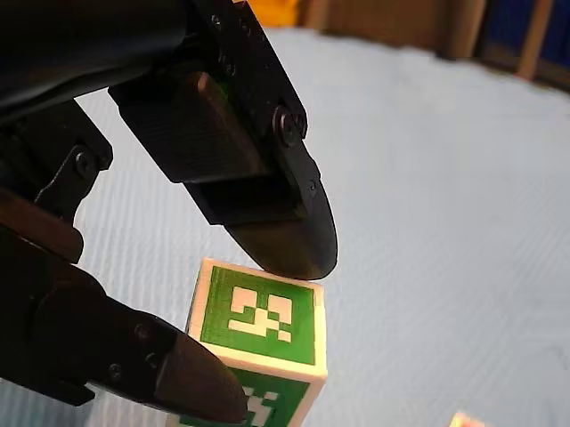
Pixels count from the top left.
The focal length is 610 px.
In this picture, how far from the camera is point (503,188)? About 37.9 cm
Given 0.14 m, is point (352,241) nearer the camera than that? No
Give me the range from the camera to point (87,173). About 13.4 cm
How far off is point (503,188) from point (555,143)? About 16.3 cm
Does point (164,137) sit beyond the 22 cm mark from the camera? No
